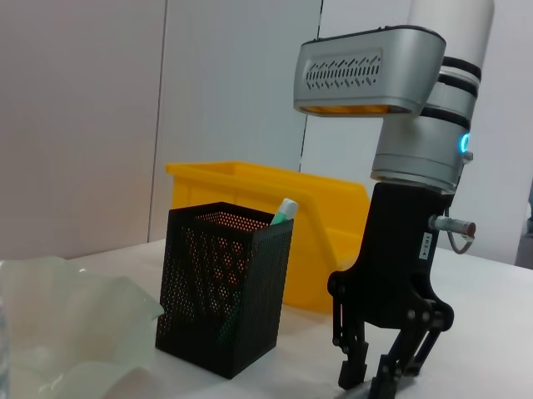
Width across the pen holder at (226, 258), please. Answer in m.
about 0.096 metres
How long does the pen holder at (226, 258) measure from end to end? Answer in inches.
about 5.3 inches
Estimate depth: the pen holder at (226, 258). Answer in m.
about 0.356 metres
